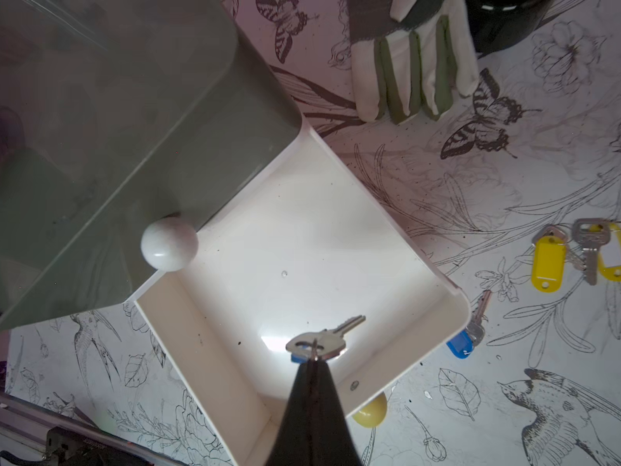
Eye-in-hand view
Okay, the drawer at (288, 242) versus the spot at pixel (316, 120): which one's closer to the camera? -> the drawer at (288, 242)
Compute the depth of the spot at pixel (344, 67) in camera coordinates. A rough figure will do. -> 12 inches
What's the distance from my viewpoint to the spot at pixel (614, 61)? A rough figure will do. -> 9 inches
From the camera's viewpoint, is the spot at pixel (274, 289) closer in than the spot at pixel (217, 190)? Write 1 for yes and 0 for no. -> 0
Which of these two is further from the camera: the spot at pixel (221, 87), the spot at pixel (481, 408)? -> the spot at pixel (481, 408)
